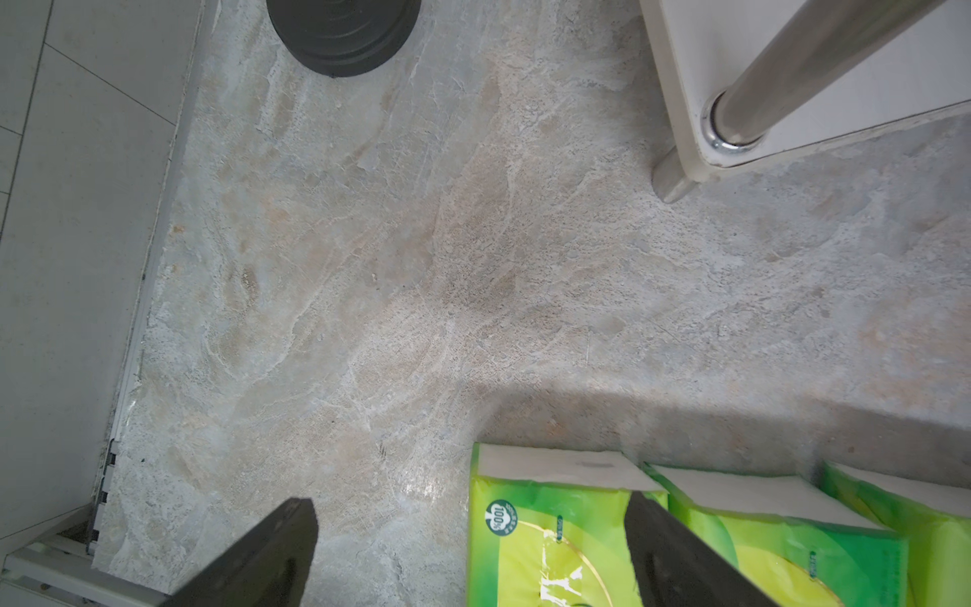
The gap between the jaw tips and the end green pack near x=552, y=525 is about 8.8 centimeters.
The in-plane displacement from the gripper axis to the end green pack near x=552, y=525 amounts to 3.8 centimeters to the right and 6.9 centimeters down.
